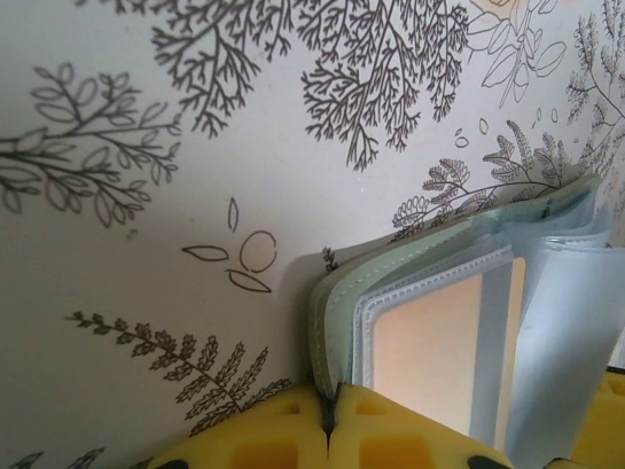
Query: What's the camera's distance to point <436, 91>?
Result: Roughly 9.4 cm
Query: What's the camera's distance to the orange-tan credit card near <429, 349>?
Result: Roughly 10.6 cm
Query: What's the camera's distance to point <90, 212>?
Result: Roughly 5.3 cm
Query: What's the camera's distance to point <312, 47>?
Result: Roughly 6.9 cm
